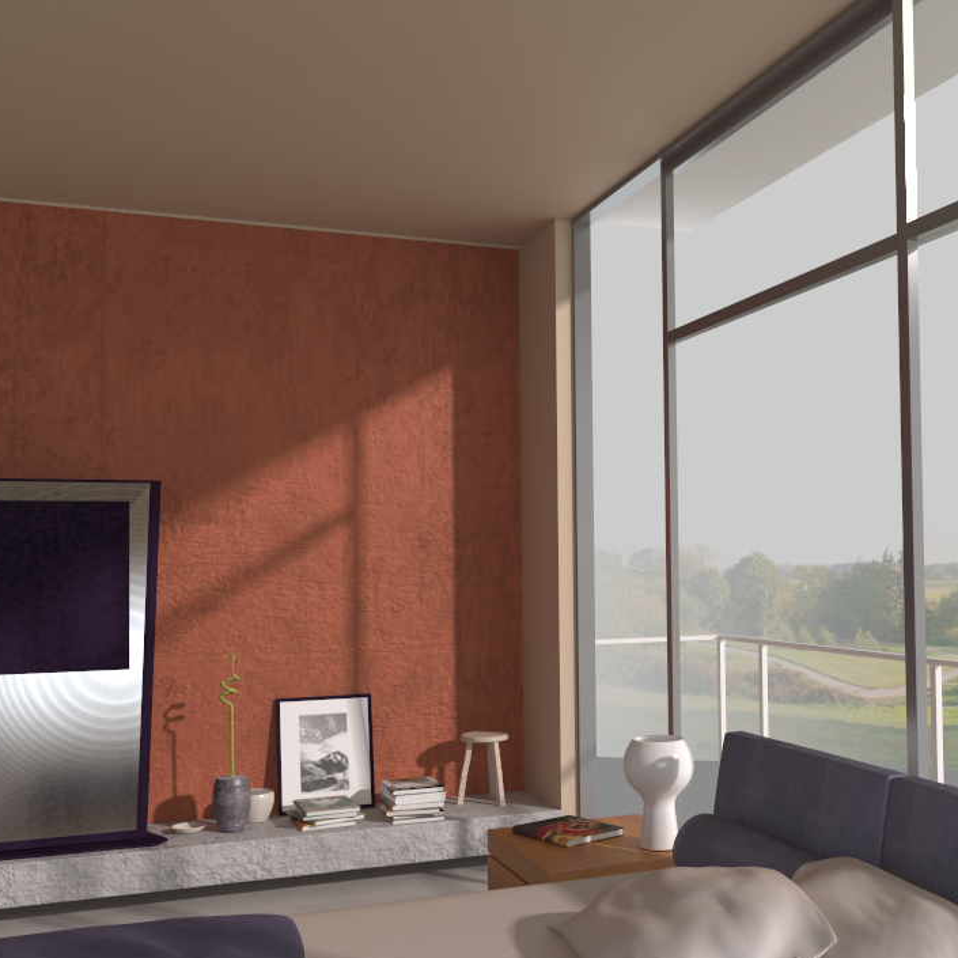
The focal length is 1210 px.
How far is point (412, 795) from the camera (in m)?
5.727
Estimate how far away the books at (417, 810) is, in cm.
572.5
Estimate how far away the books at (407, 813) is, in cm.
574.8
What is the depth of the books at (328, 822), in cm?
561.9
